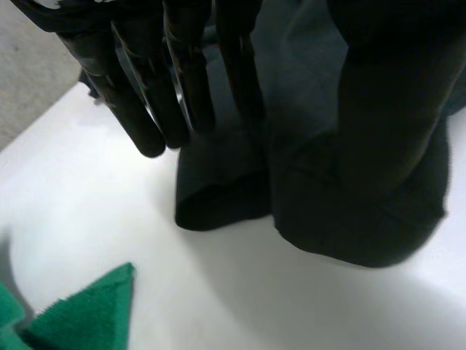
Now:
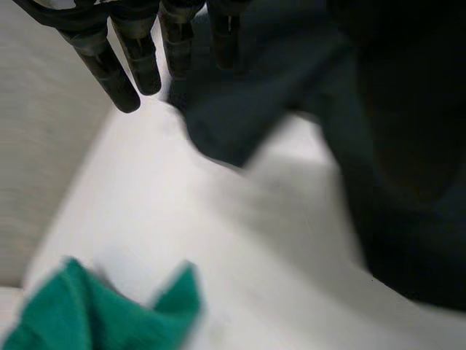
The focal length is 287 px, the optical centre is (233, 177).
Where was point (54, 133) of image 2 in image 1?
[25, 58]
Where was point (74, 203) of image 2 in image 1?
[21, 148]
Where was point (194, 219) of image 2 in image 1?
[161, 202]
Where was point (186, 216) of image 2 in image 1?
[151, 195]
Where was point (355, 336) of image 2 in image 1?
out of view
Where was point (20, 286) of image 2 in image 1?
out of view
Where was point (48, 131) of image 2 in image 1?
[17, 52]
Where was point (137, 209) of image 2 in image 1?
[90, 171]
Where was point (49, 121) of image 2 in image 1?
[22, 40]
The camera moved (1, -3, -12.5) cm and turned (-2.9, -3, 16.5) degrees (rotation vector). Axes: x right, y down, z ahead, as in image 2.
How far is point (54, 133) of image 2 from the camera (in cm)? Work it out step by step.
Match in image 1: (25, 58)
Lens distortion: small
Without the rotation = (25, 58) rotated by (2.9, 3, -16.5) degrees = (17, 107)
Disparity in x = 17 − 54 = -37 px
Pixels from centre = 17 − 233 = -216 px
Depth = (focal length × move right − pixels from centre × move ahead) / disparity = (287 × 1 − (-216) × (-12.5)) / (-37) = (287 − 2700) / (-37) = -2413 / (-37) = 65.2 cm
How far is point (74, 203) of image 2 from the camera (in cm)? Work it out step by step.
Match in image 1: (21, 148)
Lens distortion: small
Without the rotation = (21, 148) rotated by (2.9, 3, -16.5) degrees = (41, 192)
Disparity in x = 41 − 74 = -33 px
Pixels from centre = 41 − 233 = -192 px
Depth = (focal length × move right − pixels from centre × move ahead) / disparity = (287 × 1 − (-192) × (-12.5)) / (-33) = (287 − 2400) / (-33) = -2113 / (-33) = 64.0 cm
